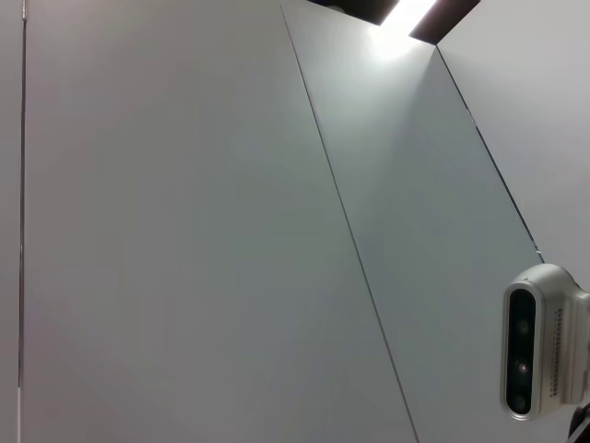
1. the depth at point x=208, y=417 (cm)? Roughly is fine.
49 cm
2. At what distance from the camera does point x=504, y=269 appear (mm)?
819 mm
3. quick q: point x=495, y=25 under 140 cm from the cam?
yes
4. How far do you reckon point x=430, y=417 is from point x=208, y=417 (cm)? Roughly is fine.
25 cm
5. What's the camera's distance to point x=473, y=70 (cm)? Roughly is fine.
104 cm
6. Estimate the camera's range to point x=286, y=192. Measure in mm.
691 mm
